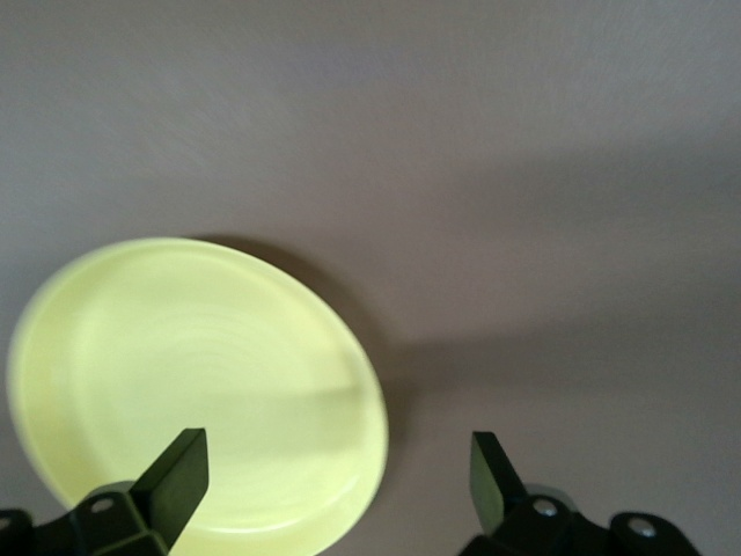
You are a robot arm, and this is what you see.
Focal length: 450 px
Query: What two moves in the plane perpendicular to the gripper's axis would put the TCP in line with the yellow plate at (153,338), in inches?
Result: The alignment correction needed for the yellow plate at (153,338) in gripper coordinates is 3.9 in left and 0.9 in up.
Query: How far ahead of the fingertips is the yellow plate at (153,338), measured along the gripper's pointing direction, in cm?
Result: That'd be 6.2 cm.
